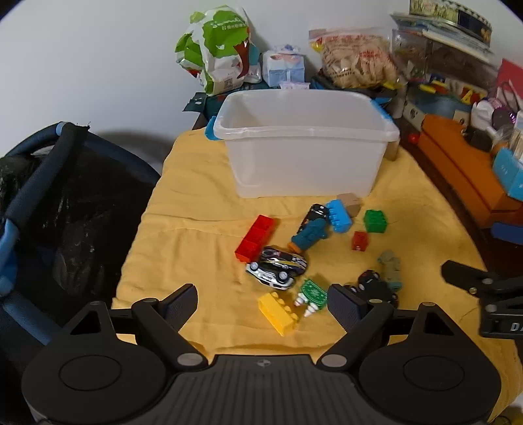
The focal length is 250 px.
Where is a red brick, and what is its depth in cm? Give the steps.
Location: (257, 236)
Edges: (240, 262), (271, 217)
Size in the image = √((271 − 240)² + (262 − 217)²) = 55 px
True size ≈ 8.0 cm
Distance from the camera = focal length × true size / size in the image = 250 × 8.0 / 55 = 36.4 cm
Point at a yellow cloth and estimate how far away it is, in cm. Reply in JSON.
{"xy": [195, 229], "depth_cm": 38.3}
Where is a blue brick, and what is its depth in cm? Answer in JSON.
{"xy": [340, 215], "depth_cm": 35.9}
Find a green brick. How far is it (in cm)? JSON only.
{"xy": [375, 220], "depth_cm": 35.1}
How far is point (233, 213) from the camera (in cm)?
40.0
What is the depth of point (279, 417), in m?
0.041
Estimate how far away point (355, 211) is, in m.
0.378
